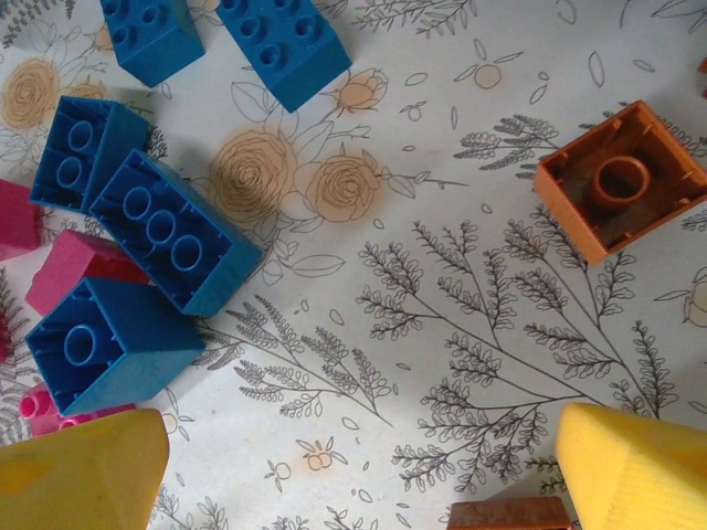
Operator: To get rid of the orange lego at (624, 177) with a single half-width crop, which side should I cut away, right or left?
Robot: Right.
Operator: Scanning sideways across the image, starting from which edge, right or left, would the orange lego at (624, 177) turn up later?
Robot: Left.
